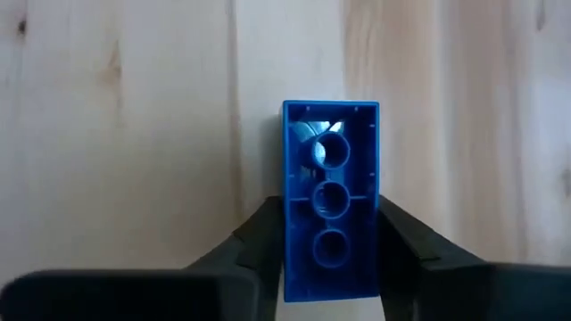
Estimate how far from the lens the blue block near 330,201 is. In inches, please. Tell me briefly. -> Roughly 4 in from the viewpoint.
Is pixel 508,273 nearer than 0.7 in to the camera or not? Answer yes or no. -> No.
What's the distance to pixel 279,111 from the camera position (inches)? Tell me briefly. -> Around 5 in.
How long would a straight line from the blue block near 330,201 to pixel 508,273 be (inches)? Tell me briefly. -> Estimated: 2 in.
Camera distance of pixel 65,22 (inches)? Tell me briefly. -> Depth: 4 in.
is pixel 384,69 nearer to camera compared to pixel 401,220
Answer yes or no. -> No.
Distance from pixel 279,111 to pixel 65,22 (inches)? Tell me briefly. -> Estimated: 3 in.
